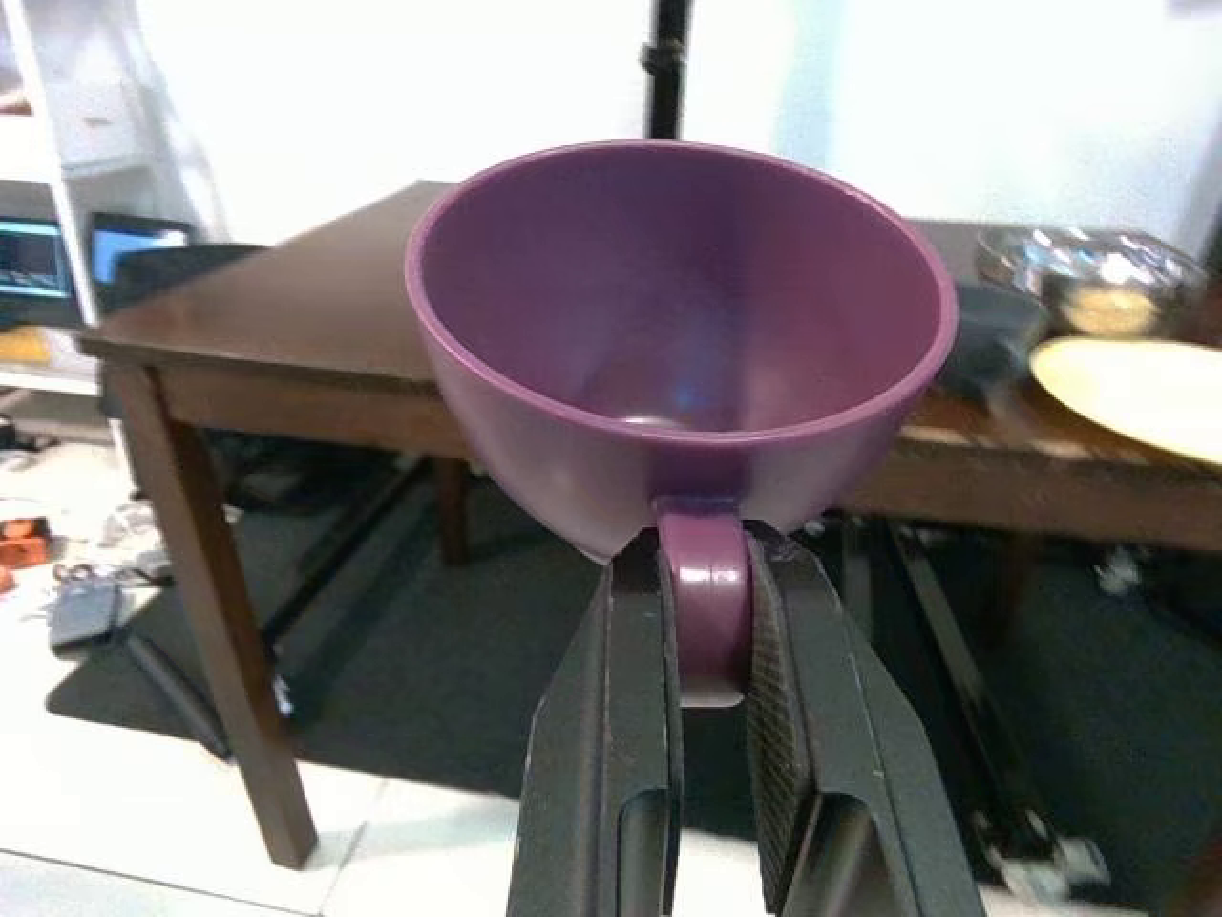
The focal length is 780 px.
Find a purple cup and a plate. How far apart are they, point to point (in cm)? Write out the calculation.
Purple cup: at (684, 339), depth ~ 17.8 cm
Plate: at (1148, 390), depth ~ 50.4 cm
Difference across the image ~ 33.5 cm
Depth difference = 50.4 - 17.8 = 32.6 cm
Straight-line distance = sqrt(difference across the image**2 + depth difference**2) = sqrt(33.5**2 + 32.6**2) = 46.7 cm
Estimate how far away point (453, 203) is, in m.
0.13
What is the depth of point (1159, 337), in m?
0.58
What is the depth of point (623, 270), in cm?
17.0
